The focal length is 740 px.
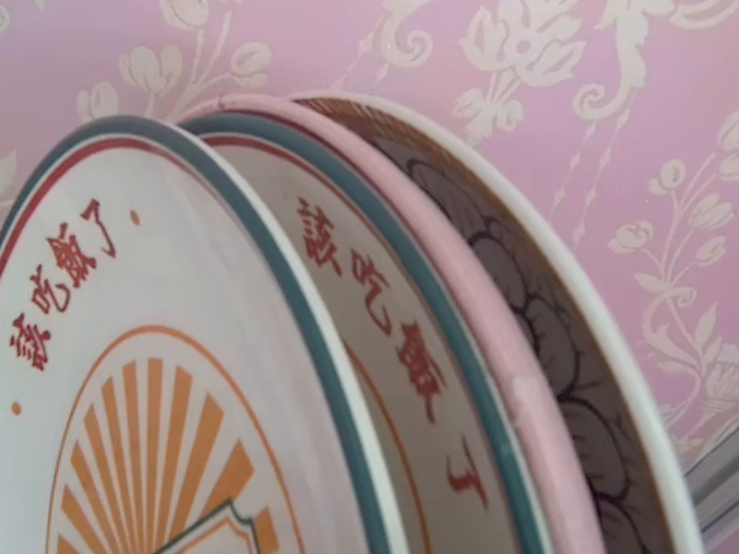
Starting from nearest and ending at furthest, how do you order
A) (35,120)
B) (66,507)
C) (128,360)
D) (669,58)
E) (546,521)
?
(546,521) < (128,360) < (66,507) < (35,120) < (669,58)

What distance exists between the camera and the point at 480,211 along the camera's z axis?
0.137 m

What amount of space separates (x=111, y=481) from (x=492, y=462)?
104 millimetres

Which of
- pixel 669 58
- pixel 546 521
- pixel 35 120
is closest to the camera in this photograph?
pixel 546 521

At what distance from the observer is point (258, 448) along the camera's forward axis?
13.3 cm

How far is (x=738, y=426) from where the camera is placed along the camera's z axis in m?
0.574

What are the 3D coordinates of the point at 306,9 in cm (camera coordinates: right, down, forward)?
(-2.7, -10.5, 29.8)

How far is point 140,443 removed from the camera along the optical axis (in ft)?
0.547

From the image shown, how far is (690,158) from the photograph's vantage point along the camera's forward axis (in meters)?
0.388

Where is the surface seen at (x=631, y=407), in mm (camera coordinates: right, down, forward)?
(40, 18, 120)

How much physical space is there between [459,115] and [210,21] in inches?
4.84

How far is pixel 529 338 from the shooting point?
130 millimetres

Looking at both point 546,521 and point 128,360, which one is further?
point 128,360

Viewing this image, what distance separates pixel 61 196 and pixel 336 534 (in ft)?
0.362

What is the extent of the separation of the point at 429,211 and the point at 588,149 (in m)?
0.272

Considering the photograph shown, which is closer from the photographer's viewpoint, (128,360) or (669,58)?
(128,360)

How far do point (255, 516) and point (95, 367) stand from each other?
6.5 cm

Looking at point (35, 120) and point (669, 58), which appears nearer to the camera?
point (35, 120)

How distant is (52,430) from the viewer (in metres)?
0.193

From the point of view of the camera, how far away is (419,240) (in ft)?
0.403

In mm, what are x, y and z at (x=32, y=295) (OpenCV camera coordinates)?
(-90, 4, 190)

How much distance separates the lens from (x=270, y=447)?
12.8 centimetres
